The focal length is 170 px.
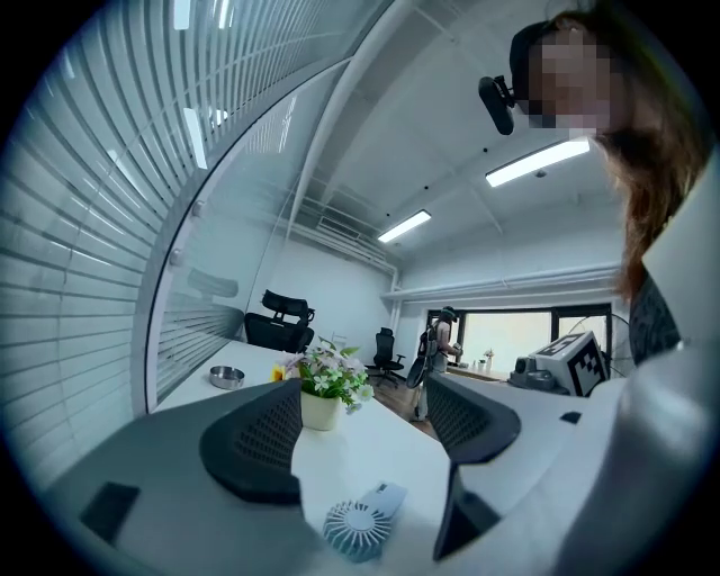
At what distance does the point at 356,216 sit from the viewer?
3.636 m

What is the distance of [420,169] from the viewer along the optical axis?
2135 mm

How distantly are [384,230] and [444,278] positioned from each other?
1.727 metres

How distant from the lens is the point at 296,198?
1.973 meters

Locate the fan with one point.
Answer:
(358, 527)

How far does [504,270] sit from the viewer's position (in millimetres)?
2323

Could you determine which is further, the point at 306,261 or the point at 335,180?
the point at 306,261

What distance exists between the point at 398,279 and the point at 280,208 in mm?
3764

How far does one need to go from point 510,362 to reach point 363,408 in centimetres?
311.2

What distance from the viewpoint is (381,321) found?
14.923ft

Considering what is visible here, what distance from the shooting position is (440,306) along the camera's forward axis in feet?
11.842

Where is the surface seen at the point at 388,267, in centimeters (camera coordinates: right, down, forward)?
(72.5, -57.5, 434.4)

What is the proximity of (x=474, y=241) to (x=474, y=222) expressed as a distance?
1.289 ft

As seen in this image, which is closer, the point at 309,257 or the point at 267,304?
the point at 267,304

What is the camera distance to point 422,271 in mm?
3962

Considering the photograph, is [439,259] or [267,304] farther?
[439,259]

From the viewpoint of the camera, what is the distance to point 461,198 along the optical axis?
231.8 cm

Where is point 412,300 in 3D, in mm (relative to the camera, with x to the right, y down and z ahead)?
(1343, 304, 4313)
